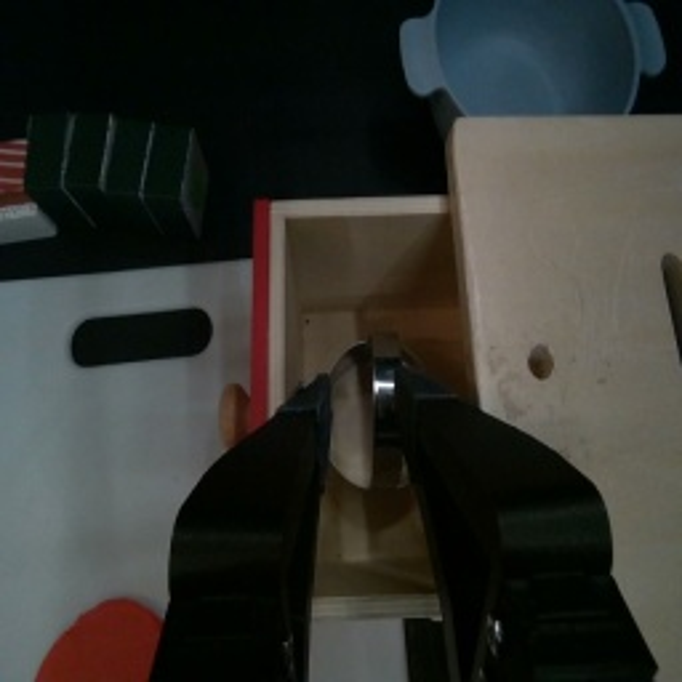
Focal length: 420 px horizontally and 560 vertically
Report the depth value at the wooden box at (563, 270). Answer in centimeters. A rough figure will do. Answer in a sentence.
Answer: The range from the camera to the wooden box at (563, 270) is 13 cm.
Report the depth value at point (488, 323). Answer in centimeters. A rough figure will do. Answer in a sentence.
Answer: The range from the camera to point (488, 323) is 13 cm.
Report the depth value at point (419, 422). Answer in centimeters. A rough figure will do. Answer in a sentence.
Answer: The range from the camera to point (419, 422) is 11 cm.
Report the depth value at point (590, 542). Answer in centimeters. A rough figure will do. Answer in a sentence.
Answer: The range from the camera to point (590, 542) is 7 cm.
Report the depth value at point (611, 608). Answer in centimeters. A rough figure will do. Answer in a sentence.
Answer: The range from the camera to point (611, 608) is 7 cm.
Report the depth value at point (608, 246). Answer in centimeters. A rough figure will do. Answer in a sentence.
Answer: The range from the camera to point (608, 246) is 14 cm.
